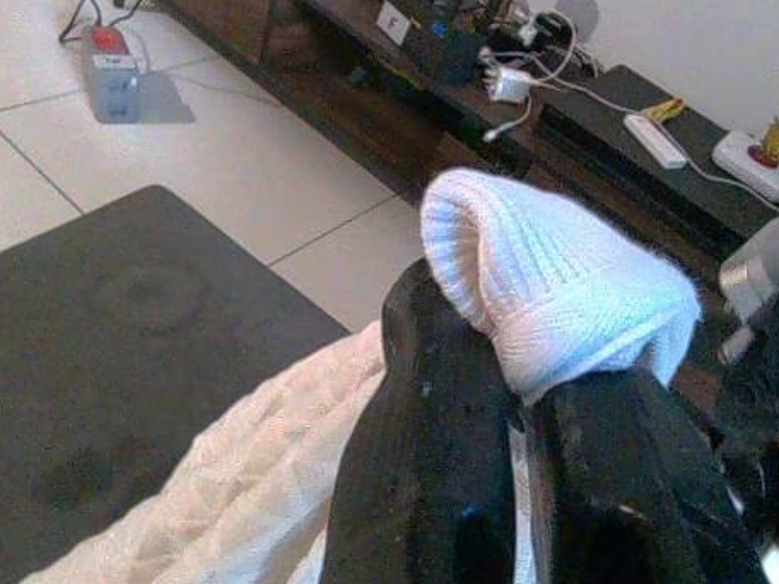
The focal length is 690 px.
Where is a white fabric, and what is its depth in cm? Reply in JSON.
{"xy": [573, 301], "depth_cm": 7.0}
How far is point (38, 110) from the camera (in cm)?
122.7
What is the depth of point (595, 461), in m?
0.062
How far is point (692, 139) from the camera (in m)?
1.156
